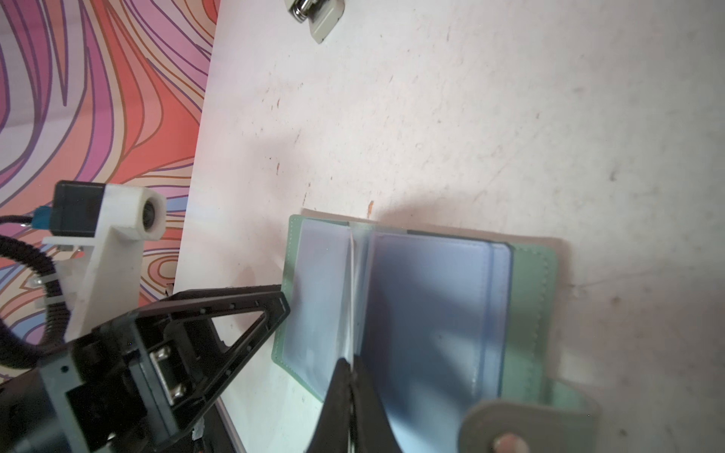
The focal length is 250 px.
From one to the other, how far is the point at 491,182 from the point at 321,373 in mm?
134

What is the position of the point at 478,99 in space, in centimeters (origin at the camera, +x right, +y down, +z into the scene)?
(5.7, -5.2, 11.1)

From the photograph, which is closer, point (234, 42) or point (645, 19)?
point (645, 19)

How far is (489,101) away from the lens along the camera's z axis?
107 mm

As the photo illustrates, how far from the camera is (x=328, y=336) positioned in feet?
0.492

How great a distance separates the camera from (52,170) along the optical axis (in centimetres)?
39.6

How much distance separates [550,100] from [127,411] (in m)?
0.235

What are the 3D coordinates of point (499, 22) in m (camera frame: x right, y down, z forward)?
(0.065, -0.081, 0.108)

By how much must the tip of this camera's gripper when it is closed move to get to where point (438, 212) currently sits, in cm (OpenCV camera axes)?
(4.4, -5.6, 2.4)

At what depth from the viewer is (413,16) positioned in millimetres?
141

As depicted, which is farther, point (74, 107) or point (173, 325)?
point (74, 107)

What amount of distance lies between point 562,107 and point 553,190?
28mm

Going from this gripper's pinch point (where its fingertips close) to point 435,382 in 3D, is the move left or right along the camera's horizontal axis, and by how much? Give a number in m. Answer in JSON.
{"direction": "right", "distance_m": 0.037}

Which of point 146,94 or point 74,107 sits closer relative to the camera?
point 74,107

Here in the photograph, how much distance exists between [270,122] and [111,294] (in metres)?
0.183

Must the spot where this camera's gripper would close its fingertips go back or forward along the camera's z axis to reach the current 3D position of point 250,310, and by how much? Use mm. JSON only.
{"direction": "forward", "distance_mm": 64}

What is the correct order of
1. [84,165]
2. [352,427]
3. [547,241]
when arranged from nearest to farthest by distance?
[352,427], [547,241], [84,165]

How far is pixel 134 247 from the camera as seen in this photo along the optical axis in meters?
0.172

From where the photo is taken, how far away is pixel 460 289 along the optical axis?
98 mm

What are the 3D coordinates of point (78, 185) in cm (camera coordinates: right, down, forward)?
(-15.6, -2.2, 14.7)

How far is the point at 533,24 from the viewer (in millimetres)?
99

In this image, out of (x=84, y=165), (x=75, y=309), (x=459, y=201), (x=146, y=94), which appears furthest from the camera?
(x=146, y=94)

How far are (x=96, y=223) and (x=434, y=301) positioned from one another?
0.616 feet

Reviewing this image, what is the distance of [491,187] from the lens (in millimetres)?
103

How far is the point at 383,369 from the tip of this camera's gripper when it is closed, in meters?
0.034

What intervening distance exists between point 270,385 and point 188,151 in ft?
1.551

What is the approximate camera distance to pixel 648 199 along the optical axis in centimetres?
7.3
